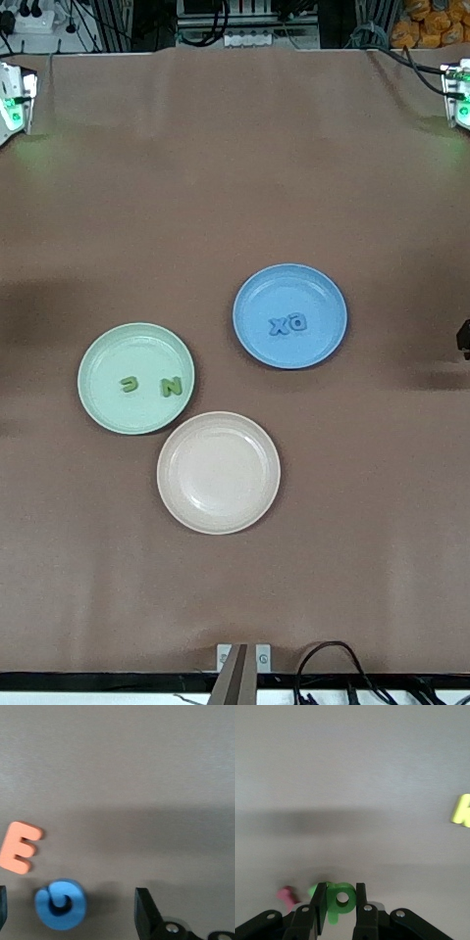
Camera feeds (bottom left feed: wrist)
**Question:** How far is the fingertip position from the round blue letter near 61,905?
**Answer:** About 0.6 cm straight-line.

